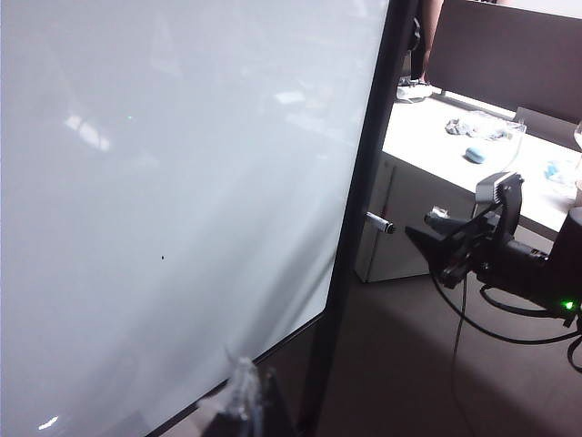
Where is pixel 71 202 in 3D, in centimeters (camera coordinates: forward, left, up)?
(29.3, 16.0, 1.2)

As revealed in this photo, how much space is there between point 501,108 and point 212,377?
1.50m

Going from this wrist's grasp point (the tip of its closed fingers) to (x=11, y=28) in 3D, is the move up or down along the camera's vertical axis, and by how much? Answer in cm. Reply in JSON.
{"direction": "up", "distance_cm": 14.2}

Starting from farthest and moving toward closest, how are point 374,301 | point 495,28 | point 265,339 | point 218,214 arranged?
point 374,301, point 495,28, point 265,339, point 218,214

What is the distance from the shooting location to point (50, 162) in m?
0.27

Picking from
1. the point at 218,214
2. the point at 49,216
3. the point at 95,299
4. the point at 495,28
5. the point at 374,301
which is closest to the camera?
the point at 49,216

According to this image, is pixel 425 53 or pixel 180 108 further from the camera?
pixel 425 53

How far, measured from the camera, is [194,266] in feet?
1.35

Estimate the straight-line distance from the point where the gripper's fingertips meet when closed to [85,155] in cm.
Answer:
24.8

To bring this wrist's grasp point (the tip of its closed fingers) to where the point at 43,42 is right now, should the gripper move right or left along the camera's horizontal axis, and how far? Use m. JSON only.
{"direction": "left", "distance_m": 0.138}

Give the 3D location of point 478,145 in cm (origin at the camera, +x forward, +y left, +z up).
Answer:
(122.5, -53.2, 22.0)

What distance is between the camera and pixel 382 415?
1.32m

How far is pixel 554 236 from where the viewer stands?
0.87 metres

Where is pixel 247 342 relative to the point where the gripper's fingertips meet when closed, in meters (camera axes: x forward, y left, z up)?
(0.461, 0.059, -0.128)

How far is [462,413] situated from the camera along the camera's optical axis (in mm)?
1355

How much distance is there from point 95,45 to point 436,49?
1724 millimetres

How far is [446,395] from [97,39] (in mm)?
1488

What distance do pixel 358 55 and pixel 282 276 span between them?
285mm

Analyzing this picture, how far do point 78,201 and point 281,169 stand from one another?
207mm

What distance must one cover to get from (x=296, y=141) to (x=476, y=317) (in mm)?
1562

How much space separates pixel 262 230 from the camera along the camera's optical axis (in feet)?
1.54

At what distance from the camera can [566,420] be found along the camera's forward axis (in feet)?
4.47

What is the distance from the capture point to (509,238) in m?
0.47

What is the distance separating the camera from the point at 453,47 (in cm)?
165.8

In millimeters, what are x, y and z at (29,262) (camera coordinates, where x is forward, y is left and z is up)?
(290, 188, -30)

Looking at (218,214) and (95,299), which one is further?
(218,214)

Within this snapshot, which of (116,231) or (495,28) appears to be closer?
(116,231)
